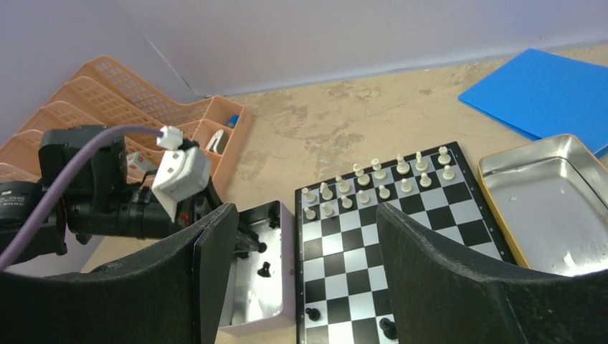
Query: Estimate the left/right move needed to align the gripper with the silver metal tin seen at column 545, row 177. [m]
Result: Right 0.314m.
Query: Could you work out how far sideways the hand needs to shift to line up with the small black-and-white checkered chessboard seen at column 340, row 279 (m)?
Result: Right 0.044m.
Query: Left or right of the gripper: the black pawn seen at column 387, row 325?
Result: Right.
Query: fingertips to the small black-and-white checkered chessboard, forward component along the gripper's axis only (m)?
Result: 0.075m.
Query: Still short of the silver metal tin seen at column 545, row 177 after the jaws advance 0.08m straight ahead? (yes/no)
Result: Yes.
